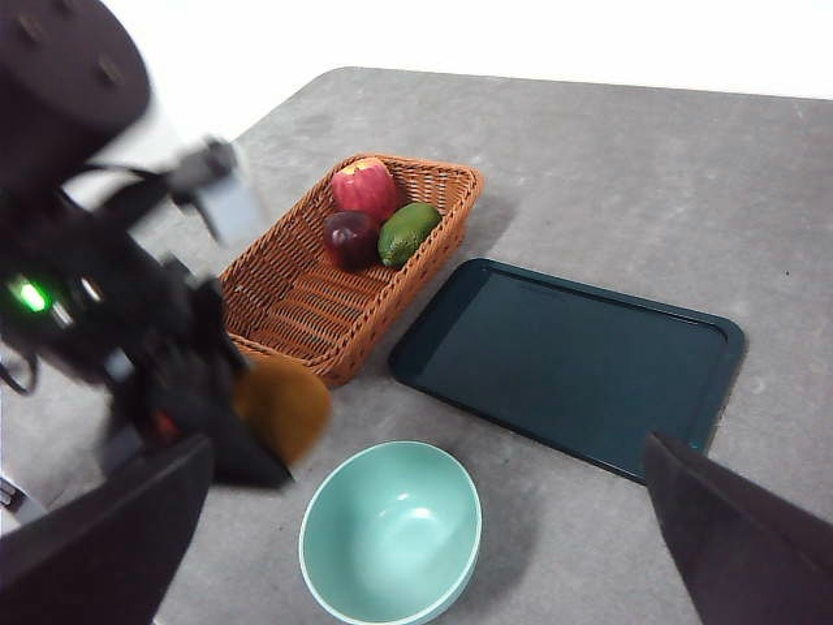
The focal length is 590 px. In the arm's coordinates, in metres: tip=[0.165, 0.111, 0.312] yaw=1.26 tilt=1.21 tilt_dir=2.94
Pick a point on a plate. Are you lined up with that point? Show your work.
Plate: at (566, 358)
Where the gripper would land if lowered straight down: below the picture
Error right in the picture ≈ 0.045 m
Error up in the picture ≈ 0.269 m
Picture right, in the arm's axes = (cos(yaw), sin(yaw)) = (cos(1.26), sin(1.26)) = (0.306, 0.952)
Picture up, in the arm's axes = (-sin(yaw), cos(yaw)) = (-0.952, 0.306)
Move = error right * picture right + error up * picture up = 0.045 * (0.306, 0.952) + 0.269 * (-0.952, 0.306) = (-0.242, 0.125) m
New position = tip + move = (0.165, 0.111) + (-0.242, 0.125) = (-0.077, 0.236) m
Length of the move = sqrt((-0.242)^2 + 0.125^2) = 0.272 m
Lined up (within 0.02 m)? 0.272 >= 0.02, so no
